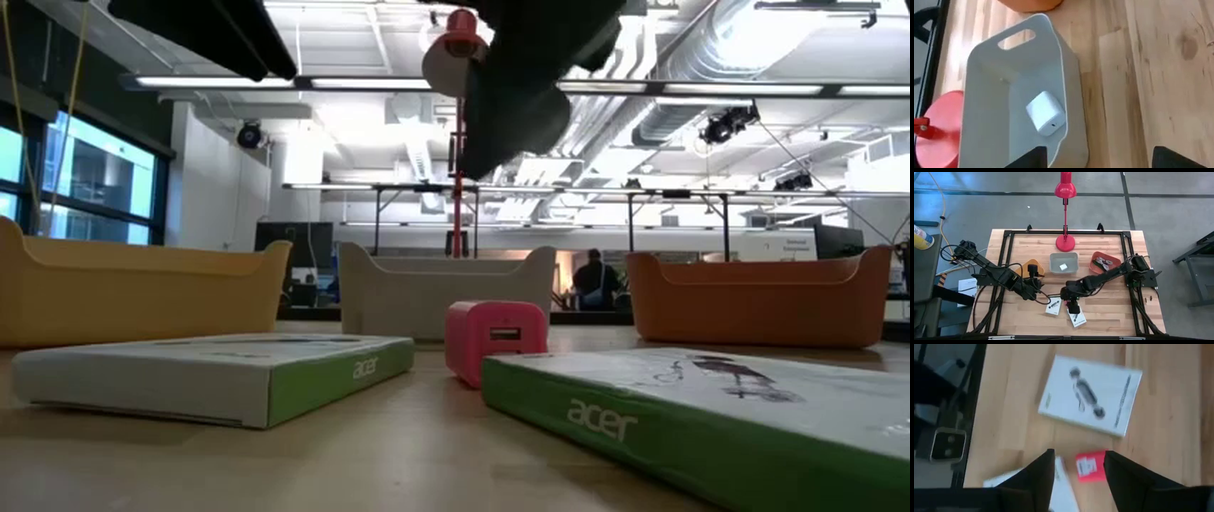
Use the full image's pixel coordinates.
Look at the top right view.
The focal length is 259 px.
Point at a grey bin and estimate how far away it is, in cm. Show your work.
Position in the image: (988, 57)
Opposite edges: (963, 102), (1080, 94)
Apparent span = √((1080 − 963)² + (102 − 94)²) = 117 px
True span ≈ 15.4 cm
Depth = focal length × true span / apparent span = 259 × 15.4 / 117 = 34.1 cm
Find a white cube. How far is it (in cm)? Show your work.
Position in the image: (1046, 113)
Opposite edges: (1034, 98), (1058, 130)
Apparent span = √((1058 − 1034)² + (130 − 98)²) = 40 px
True span ≈ 5.3 cm
Depth = focal length × true span / apparent span = 259 × 5.3 / 40 = 34.3 cm
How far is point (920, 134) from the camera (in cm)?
41.6
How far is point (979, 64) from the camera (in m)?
0.370
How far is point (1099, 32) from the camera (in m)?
0.370
